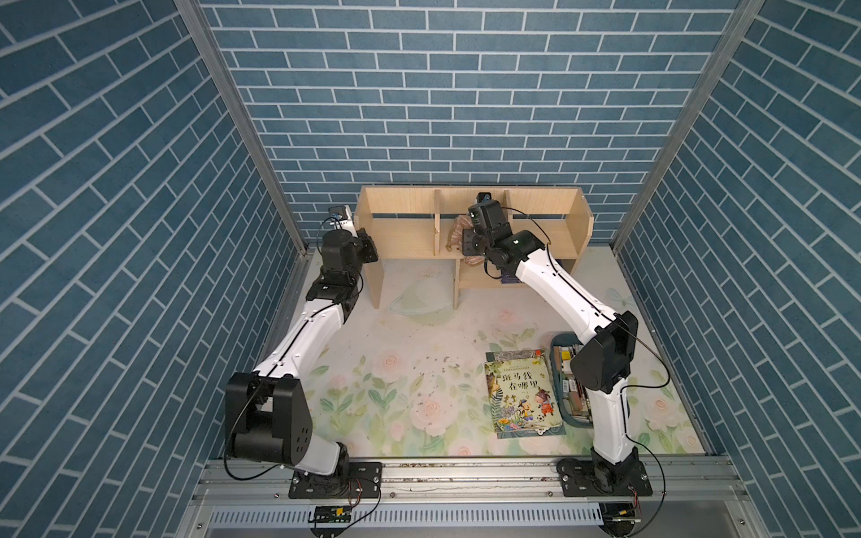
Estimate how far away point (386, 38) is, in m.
0.76
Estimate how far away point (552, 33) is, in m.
0.76
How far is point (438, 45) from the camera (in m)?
0.78
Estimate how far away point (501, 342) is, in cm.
98.4
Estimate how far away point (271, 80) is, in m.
0.83
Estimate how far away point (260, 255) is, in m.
0.99
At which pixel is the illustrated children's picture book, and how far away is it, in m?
(525, 405), 0.851 m
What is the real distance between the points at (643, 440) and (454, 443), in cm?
46.4
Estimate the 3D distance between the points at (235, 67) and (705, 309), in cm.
132.8
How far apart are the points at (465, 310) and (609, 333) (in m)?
0.53
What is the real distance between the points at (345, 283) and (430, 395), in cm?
41.4
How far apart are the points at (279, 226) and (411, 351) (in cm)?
62.9
